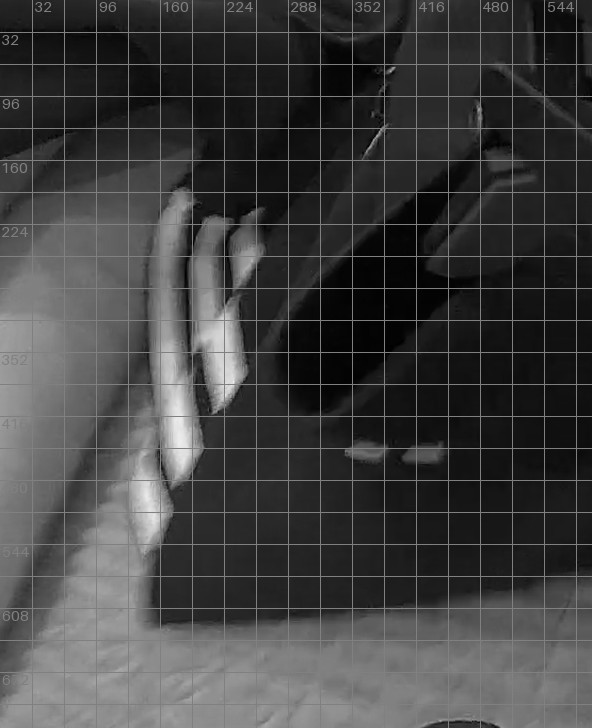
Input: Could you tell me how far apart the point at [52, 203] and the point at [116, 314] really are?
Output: around 5.9 cm
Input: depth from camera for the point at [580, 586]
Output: around 19.9 cm
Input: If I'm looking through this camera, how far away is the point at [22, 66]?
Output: around 28.8 cm
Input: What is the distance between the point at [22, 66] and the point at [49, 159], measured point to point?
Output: around 5.8 cm
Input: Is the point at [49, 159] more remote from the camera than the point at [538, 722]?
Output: yep
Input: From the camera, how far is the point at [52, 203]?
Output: around 33.3 cm
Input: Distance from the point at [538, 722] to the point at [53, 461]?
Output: around 21.4 cm
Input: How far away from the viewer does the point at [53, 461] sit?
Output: around 30.9 cm
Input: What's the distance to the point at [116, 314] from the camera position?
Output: around 33.4 cm
